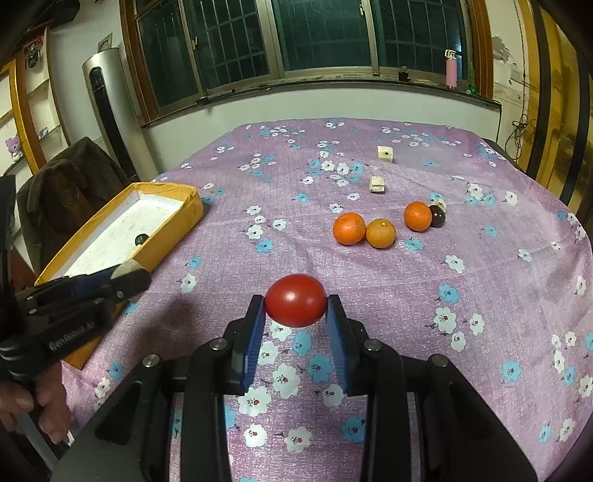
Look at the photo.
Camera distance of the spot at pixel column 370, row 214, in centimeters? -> Looks like 25.8 centimeters.
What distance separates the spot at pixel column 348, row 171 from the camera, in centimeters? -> 34.1 centimeters or so.
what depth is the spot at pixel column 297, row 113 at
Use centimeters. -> Estimated at 118.9 centimeters.
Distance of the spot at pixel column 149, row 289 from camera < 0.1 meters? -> No
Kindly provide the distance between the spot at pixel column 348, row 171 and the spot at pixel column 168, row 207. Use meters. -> About 0.309 meters, straight-line.
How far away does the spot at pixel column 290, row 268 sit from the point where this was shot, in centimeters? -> Around 21.9 centimeters.
